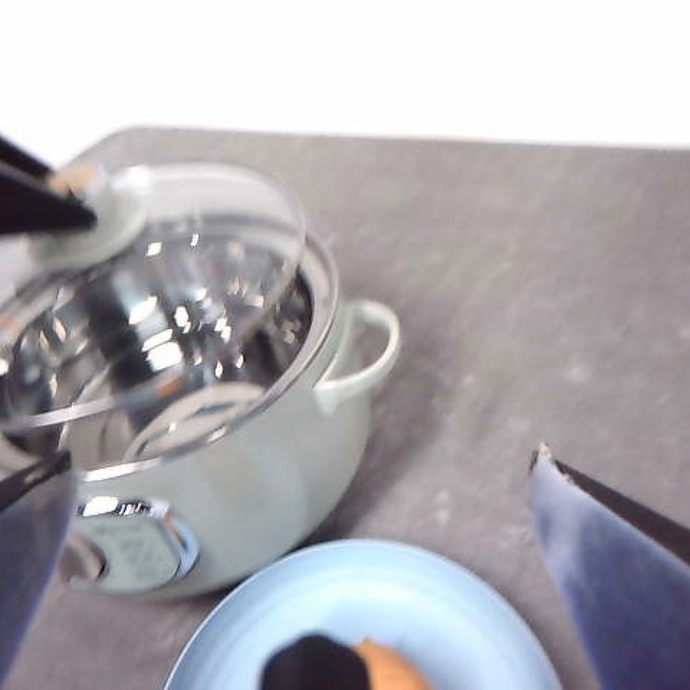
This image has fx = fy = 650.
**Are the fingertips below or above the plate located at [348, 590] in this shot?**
In the shot, the fingertips are above the plate located at [348, 590].

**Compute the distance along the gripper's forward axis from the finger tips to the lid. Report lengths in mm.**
337 mm more.

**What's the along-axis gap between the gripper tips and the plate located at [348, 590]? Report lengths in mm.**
About 181 mm, forward only.

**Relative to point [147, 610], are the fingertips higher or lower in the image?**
The fingertips are higher in the image.

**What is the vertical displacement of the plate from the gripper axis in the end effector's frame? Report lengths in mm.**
Go 195 mm down.

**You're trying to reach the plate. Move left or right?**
For the plate, it's right.

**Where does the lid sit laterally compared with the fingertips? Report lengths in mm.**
123 mm left, roughly.

